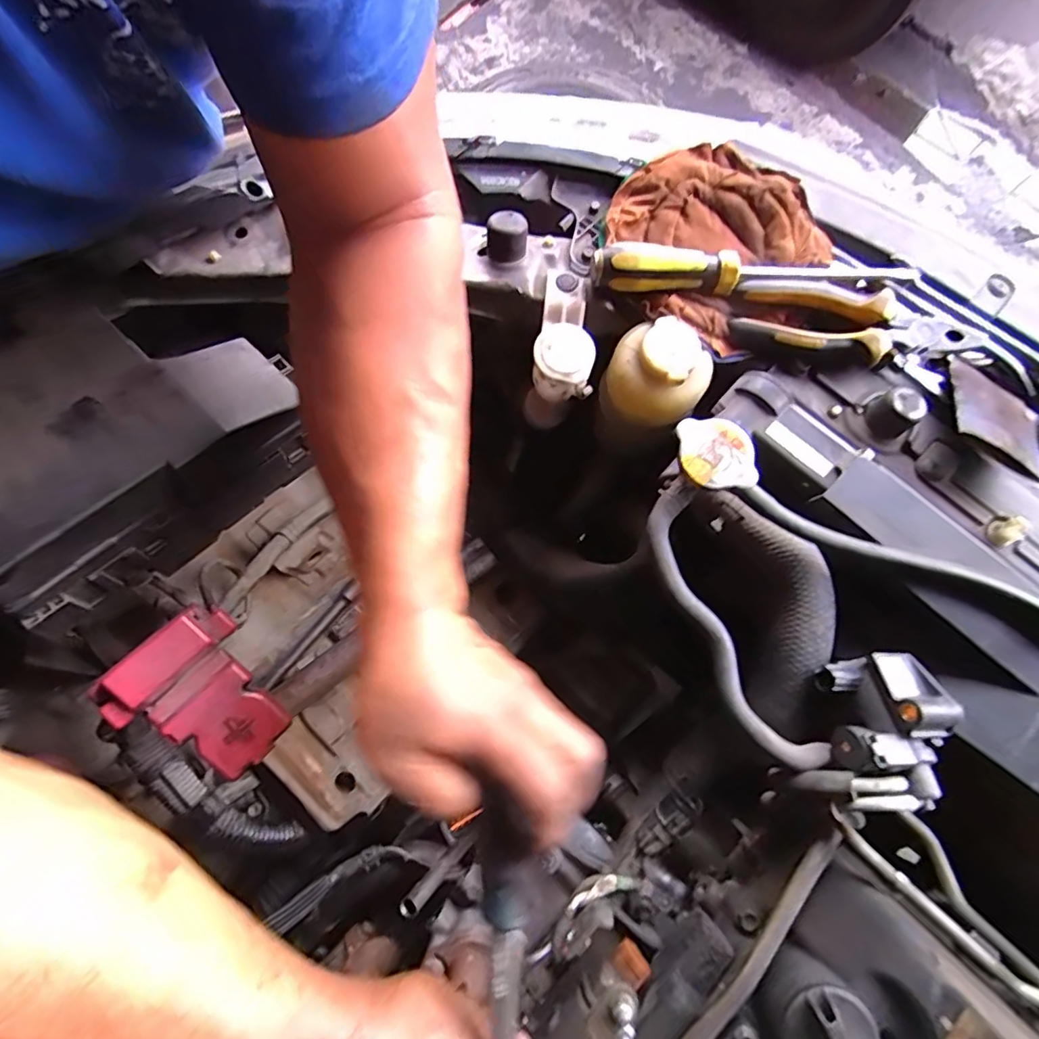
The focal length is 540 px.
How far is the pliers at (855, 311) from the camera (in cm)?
39.4
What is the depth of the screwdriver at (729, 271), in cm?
39.7
